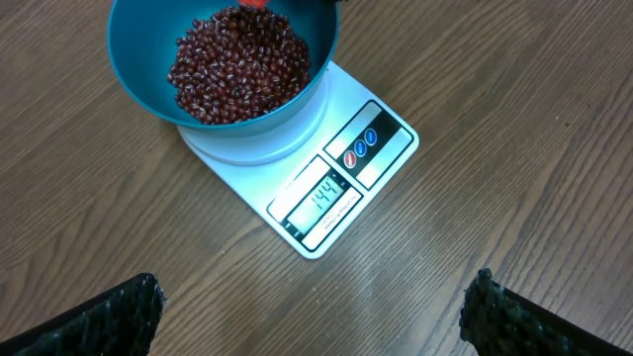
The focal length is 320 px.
If the hand keeps moving straight where it points, how far until the fingertips are level with the scale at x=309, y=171?

The scale: 18.6 centimetres.

lateral delta fingertips to the blue bowl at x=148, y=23

Around 13.7 centimetres left.

how far is the scale off the gripper centerline, left or right?

I'd say 0.8 centimetres left.

What's the remaining forward stroke to the blue bowl?

Close to 21.6 centimetres.

Up or down, and how much, to bring the fingers in line with the blue bowl in the wrist camera picture?

Moving 7.2 centimetres up aligns it.

